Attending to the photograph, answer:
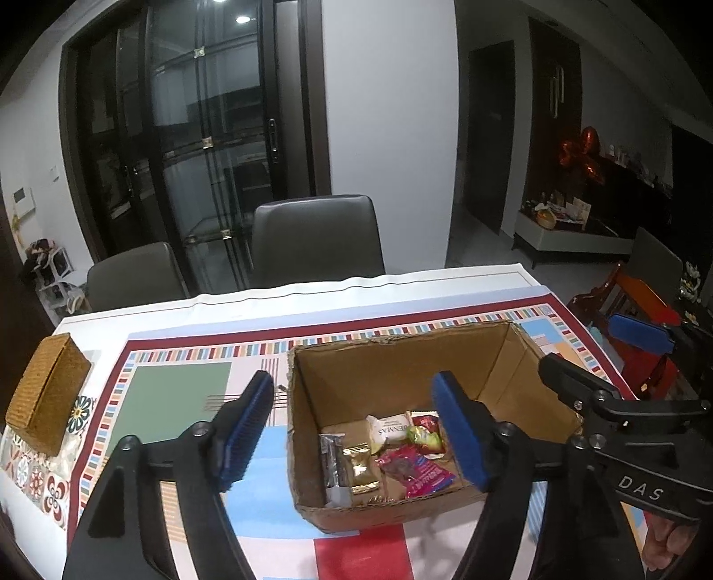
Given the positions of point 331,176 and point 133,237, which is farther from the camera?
point 133,237

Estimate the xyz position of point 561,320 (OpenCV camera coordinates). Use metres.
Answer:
(0.444, 0.037, 0.459)

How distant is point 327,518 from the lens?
0.140 m

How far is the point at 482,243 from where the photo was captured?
2.360 m

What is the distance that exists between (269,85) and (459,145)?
272.6cm

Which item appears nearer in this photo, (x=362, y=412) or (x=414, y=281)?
(x=362, y=412)

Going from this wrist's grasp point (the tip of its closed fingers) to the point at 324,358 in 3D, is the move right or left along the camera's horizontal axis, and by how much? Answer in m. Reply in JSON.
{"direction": "left", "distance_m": 0.026}

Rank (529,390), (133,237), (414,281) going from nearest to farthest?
(529,390) < (414,281) < (133,237)

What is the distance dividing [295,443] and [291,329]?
321 mm

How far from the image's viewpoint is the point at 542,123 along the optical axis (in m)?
1.511

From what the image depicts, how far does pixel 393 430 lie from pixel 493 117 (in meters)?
3.111

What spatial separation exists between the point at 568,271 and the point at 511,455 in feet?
8.924

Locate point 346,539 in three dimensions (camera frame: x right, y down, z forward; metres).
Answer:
(-0.006, 0.249, 0.210)

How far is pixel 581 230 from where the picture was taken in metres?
1.768

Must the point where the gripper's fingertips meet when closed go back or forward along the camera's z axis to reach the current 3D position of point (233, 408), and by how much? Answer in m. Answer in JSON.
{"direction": "back", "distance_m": 0.042}

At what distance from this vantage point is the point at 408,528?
0.711 ft

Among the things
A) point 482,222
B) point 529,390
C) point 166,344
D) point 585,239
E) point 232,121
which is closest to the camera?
point 529,390

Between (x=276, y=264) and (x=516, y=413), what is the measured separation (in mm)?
720

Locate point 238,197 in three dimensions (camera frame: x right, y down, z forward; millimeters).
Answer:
(-580, -537, 1234)

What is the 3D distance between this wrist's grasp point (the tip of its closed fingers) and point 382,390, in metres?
0.174

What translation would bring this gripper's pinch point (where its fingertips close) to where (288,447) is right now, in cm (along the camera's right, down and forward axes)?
(-4.2, 6.1, 3.1)

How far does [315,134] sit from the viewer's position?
0.999m

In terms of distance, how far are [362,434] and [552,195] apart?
266.5 centimetres

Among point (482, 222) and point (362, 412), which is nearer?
point (362, 412)

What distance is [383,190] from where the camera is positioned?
3.875 ft

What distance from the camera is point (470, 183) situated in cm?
292.0

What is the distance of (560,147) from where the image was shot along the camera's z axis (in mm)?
1599
